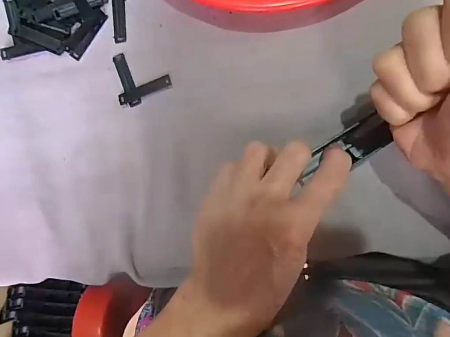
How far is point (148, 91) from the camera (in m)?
0.281
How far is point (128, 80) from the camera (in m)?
0.285
